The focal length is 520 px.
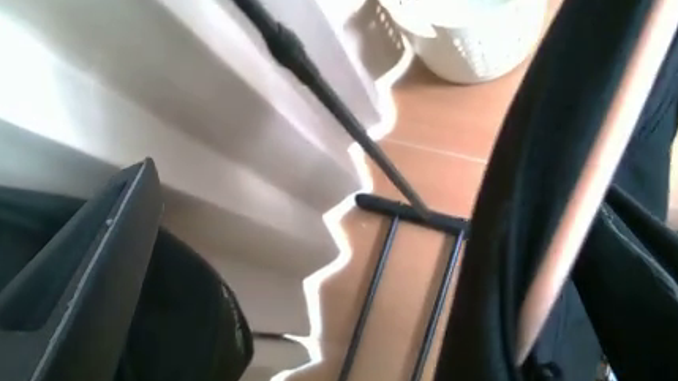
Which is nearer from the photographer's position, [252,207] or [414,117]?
[252,207]

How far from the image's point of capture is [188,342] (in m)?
0.54

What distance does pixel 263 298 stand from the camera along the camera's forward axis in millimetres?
1134

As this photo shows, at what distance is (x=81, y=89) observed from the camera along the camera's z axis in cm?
58.4

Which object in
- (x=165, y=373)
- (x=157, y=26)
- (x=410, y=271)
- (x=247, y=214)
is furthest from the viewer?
(x=410, y=271)

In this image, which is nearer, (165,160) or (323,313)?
(165,160)

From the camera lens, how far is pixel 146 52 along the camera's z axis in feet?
2.09

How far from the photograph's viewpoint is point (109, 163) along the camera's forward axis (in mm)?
632

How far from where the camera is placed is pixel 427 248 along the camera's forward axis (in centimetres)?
131.1

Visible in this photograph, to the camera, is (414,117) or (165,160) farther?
(414,117)

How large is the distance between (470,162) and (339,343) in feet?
1.90

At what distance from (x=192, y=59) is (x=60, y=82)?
0.641 ft

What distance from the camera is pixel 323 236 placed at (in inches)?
51.18

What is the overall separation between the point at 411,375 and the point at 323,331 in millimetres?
256

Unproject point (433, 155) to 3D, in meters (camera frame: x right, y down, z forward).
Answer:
(0.252, -0.093, 1.393)

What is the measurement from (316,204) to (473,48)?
0.52 m

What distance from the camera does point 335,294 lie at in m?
1.36

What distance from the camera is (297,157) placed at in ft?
3.52

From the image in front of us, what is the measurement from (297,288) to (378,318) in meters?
0.22

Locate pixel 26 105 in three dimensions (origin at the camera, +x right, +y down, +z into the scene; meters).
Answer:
(-0.333, -0.091, 0.531)

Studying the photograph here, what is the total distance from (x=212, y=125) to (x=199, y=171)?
0.249 feet

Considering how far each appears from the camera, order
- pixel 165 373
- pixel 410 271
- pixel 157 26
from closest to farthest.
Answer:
pixel 165 373 < pixel 157 26 < pixel 410 271

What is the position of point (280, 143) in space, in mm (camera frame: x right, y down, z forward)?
(-114, -92, 993)
